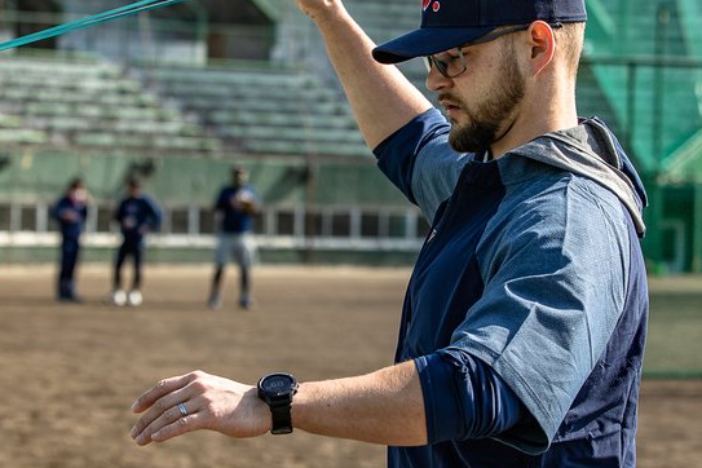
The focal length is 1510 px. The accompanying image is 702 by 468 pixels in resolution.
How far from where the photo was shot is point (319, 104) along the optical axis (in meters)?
36.8

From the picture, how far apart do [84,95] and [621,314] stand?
33.1 m

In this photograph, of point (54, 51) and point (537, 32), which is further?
point (54, 51)

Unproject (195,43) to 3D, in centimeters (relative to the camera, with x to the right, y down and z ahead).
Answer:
(-371, -456, 3597)

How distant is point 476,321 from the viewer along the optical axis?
7.19 feet

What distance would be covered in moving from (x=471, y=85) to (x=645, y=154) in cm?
2134

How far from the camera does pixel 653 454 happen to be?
33.5 feet

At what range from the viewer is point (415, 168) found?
306 cm

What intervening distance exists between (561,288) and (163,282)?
26582mm

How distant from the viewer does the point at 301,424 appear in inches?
85.7

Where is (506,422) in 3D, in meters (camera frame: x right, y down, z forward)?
(0.22, 0.27, 2.15)

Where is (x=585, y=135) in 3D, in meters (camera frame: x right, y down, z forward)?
(0.38, -0.16, 2.49)

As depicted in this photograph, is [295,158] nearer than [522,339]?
No

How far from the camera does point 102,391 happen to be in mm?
12812

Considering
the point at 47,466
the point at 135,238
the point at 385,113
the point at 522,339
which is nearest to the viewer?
the point at 522,339

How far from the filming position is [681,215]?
21.2 meters

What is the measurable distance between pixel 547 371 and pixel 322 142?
33.6 m

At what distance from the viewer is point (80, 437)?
10484mm

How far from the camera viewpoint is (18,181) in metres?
31.5

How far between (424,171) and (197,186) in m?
30.5

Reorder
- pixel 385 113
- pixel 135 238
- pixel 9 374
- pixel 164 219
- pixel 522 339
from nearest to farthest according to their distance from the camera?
pixel 522 339 < pixel 385 113 < pixel 9 374 < pixel 135 238 < pixel 164 219

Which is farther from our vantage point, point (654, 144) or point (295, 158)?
point (295, 158)

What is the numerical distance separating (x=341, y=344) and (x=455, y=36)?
47.2 ft
